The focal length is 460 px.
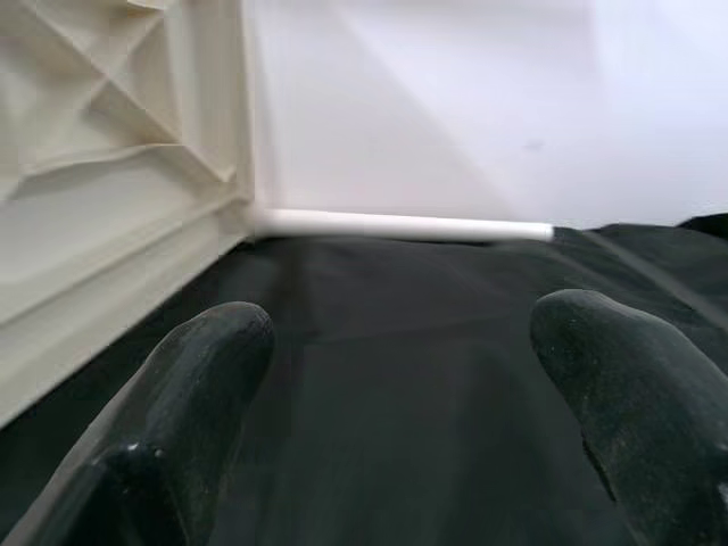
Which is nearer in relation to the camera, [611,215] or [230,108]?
[230,108]

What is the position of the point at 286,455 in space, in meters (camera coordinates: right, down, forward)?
(-0.035, 0.086, 0.207)

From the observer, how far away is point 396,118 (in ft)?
1.844

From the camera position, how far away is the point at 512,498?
0.590ft

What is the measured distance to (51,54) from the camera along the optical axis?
24.5cm

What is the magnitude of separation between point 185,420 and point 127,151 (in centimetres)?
31.0

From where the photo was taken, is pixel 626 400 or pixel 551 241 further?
pixel 551 241

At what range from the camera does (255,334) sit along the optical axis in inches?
3.47

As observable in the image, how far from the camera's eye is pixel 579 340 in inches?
3.30

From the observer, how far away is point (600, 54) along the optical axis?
0.510 meters

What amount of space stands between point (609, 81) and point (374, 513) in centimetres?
54.0

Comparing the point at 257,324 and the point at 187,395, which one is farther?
the point at 257,324

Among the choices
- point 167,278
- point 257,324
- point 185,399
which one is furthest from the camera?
point 167,278

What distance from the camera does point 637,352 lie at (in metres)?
0.070

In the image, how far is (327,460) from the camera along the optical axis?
205 mm

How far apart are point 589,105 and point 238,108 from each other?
401 mm

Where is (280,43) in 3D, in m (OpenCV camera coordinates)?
(-0.094, -0.257, 0.523)

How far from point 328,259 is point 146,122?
0.206m

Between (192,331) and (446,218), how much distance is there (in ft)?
1.610

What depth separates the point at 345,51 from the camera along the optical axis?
0.528 metres

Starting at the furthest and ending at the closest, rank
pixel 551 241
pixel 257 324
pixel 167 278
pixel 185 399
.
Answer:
pixel 551 241 → pixel 167 278 → pixel 257 324 → pixel 185 399

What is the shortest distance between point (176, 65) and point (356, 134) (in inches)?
9.54

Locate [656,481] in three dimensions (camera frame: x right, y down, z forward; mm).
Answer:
(41, 30, 63)
